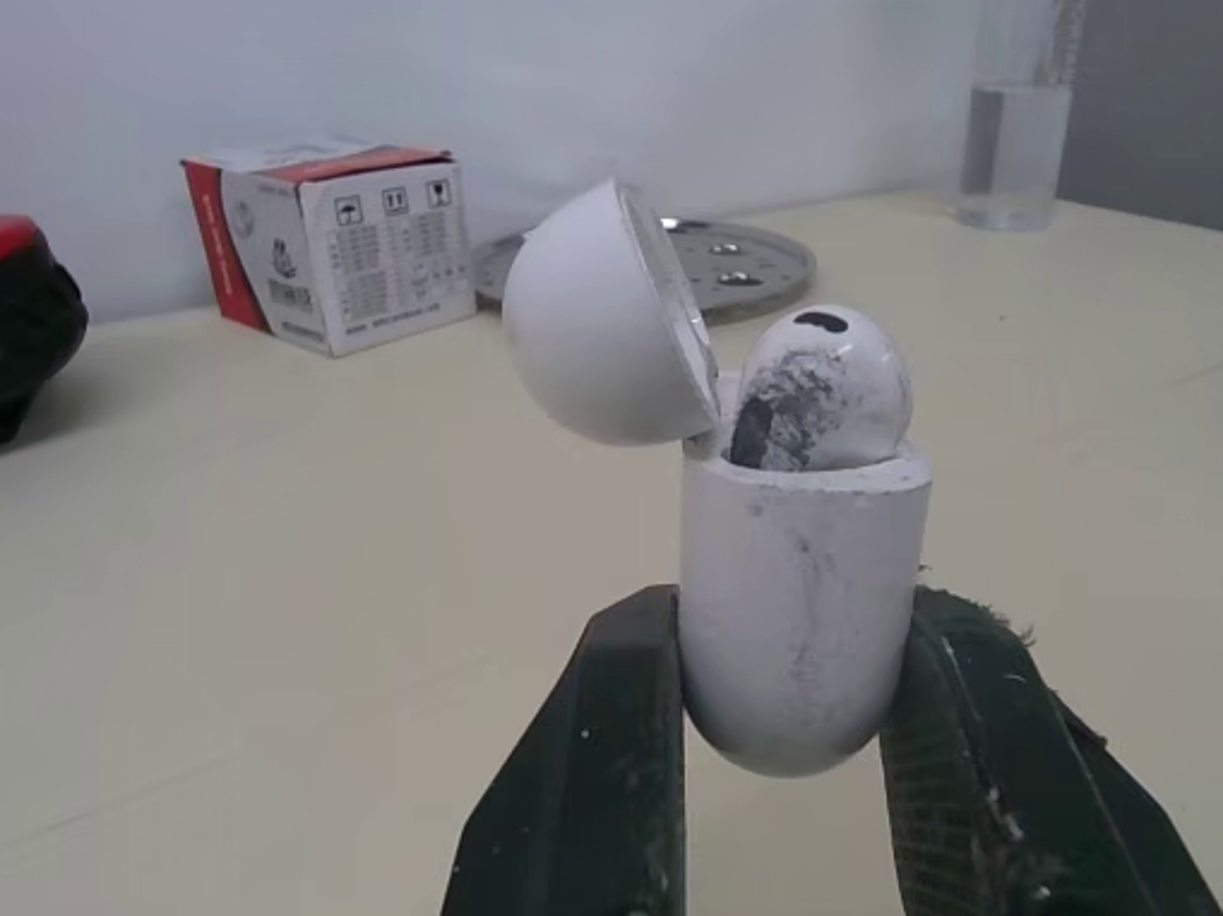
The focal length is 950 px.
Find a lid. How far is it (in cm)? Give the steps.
Position in the image: (601, 318)
Endpoints: (564, 208), (643, 443)
Apparent size = √((643 − 564)² + (443 − 208)²) = 248 px
Actual size ≈ 2.0 cm
Depth = focal length × actual size / apparent size = 950 × 2.0 / 248 = 7.7 cm
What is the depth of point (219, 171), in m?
0.49
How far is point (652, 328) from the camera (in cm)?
7.1
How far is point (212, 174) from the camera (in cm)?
49.5
